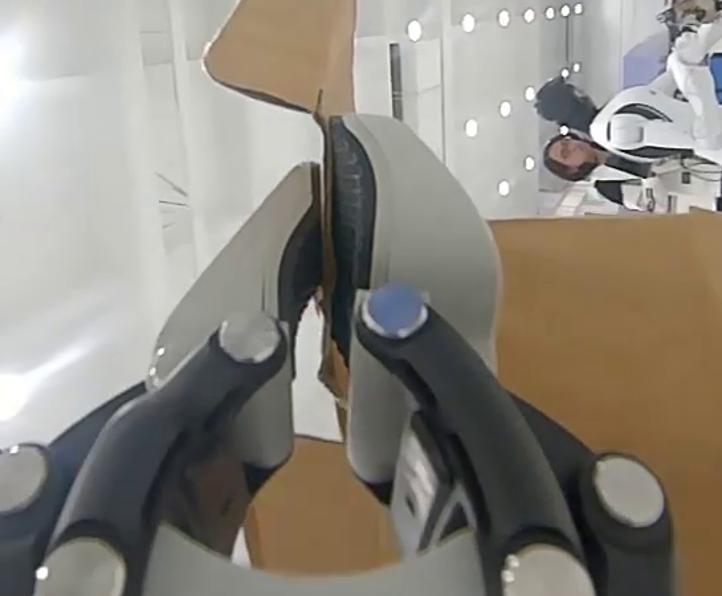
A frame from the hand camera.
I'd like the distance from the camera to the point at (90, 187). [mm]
3900 mm
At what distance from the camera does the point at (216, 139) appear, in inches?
181.2 in
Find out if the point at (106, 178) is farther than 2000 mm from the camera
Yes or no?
Yes
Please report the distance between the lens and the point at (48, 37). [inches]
138.1 in
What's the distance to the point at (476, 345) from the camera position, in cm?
10.2 cm
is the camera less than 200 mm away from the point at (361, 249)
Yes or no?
Yes
